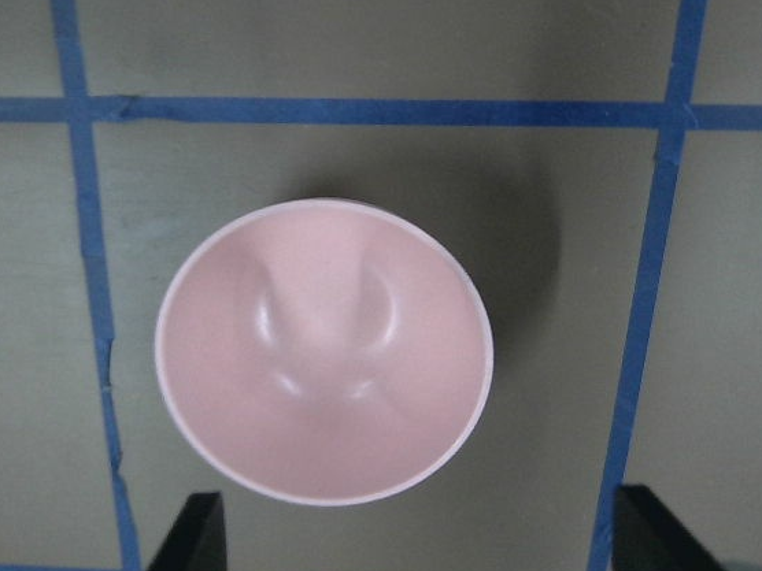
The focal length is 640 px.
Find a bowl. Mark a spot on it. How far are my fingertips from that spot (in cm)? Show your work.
Where the fingertips would meet: at (414, 503), depth ~ 16.0 cm
Bowl: at (324, 340), depth ~ 28.1 cm
Forward = object depth - fingertip depth = 28.1 - 16.0 = 12.1 cm
Right of the fingertips ~ -3.1 cm
Down from the fingertips ~ -2.9 cm
Distance = sqrt(forward**2 + right**2 + down**2) = sqrt(12.1**2 + (-3.1)**2 + (-2.9)**2) = 12.8 cm
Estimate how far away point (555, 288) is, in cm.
27.0
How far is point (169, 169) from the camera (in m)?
0.260
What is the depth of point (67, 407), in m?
0.298
